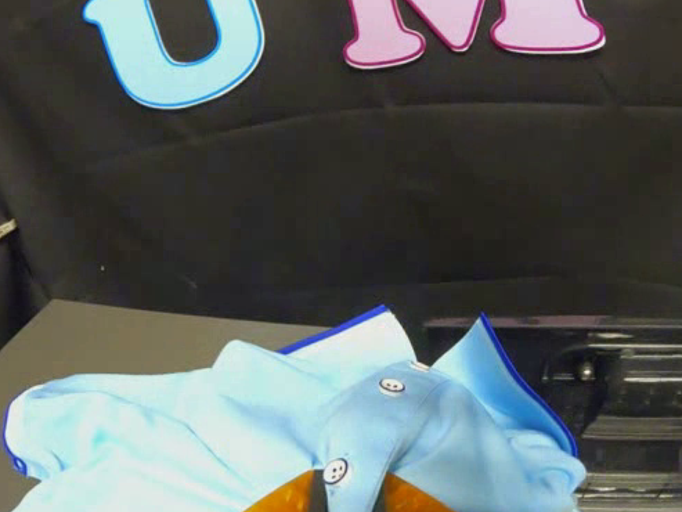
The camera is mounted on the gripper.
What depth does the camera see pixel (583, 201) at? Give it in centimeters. roughly 64 cm
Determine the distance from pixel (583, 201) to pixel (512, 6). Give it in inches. roughly 15 in
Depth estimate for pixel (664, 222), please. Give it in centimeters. roughly 61 cm
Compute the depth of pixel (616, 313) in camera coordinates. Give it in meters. roughly 0.75 m
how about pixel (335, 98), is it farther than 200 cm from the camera nope
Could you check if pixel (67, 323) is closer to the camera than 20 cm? nope
